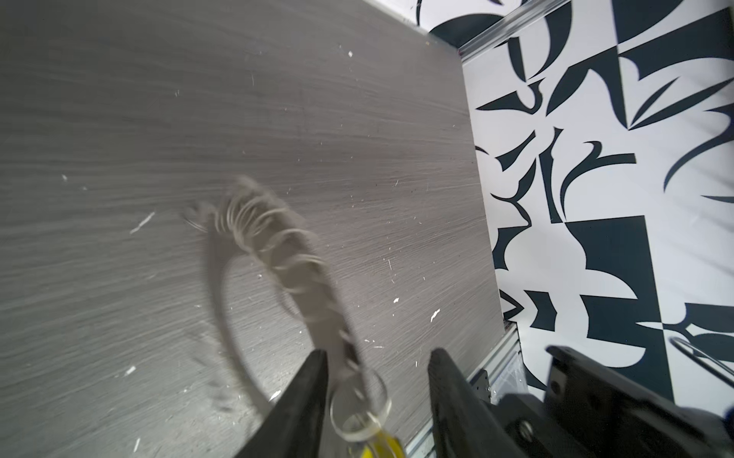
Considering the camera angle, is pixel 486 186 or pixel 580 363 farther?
pixel 486 186

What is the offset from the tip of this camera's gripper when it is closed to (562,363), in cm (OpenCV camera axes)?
(9.8, 2.1, 4.1)

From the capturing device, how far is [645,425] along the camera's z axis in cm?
9.6

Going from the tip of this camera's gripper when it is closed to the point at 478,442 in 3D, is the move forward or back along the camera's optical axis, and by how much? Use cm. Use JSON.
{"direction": "back", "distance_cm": 3.7}

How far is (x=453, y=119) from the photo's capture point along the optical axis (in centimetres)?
62.9

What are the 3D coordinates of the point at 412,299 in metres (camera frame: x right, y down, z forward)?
(0.065, 0.135, 0.459)

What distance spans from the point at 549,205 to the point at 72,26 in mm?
814

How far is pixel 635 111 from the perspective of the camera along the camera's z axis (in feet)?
1.685

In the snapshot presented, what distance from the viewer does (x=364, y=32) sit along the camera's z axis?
1.476 ft

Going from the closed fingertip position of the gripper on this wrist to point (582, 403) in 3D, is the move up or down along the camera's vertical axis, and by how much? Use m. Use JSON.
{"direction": "down", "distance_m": 0.031}

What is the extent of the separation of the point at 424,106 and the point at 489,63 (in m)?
0.312

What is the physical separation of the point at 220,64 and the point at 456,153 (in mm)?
495

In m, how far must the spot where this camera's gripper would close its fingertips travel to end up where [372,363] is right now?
0.328

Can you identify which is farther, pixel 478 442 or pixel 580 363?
pixel 580 363

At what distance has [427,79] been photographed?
57.1 cm

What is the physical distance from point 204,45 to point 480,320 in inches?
26.68

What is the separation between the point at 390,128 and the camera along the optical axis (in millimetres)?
467

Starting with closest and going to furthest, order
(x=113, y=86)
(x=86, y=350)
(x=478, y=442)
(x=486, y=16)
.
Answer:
(x=478, y=442), (x=86, y=350), (x=113, y=86), (x=486, y=16)

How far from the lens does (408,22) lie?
552mm

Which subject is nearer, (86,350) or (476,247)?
(86,350)

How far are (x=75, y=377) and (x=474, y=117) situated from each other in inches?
33.56

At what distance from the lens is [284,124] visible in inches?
13.02

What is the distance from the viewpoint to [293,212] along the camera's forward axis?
32.7cm

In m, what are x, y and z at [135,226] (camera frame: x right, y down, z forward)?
(-0.214, 0.007, 0.226)

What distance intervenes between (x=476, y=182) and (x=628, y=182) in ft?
0.976

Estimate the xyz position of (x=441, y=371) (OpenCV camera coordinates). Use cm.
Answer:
(2.1, 4.5, 8.1)

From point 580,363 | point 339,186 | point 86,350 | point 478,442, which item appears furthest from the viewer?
point 339,186
